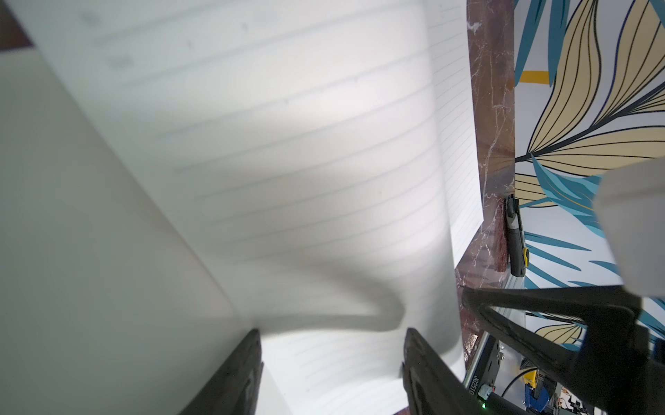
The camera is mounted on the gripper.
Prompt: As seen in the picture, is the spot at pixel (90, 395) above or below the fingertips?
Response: below

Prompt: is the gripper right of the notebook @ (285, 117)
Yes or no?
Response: yes

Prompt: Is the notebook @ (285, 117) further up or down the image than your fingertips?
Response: up

